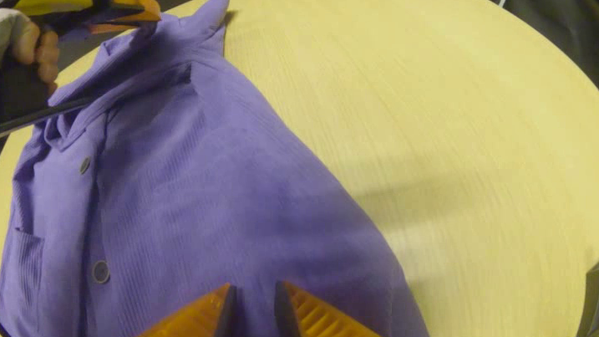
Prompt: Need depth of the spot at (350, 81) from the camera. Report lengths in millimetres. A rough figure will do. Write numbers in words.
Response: two hundred eleven millimetres

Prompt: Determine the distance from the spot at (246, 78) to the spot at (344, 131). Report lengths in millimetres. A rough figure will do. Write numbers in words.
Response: one hundred three millimetres

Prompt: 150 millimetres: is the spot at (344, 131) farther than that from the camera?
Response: yes

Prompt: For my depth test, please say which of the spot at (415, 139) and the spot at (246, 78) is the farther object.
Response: the spot at (246, 78)

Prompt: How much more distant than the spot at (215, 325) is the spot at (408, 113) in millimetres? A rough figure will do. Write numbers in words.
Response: ninety-five millimetres

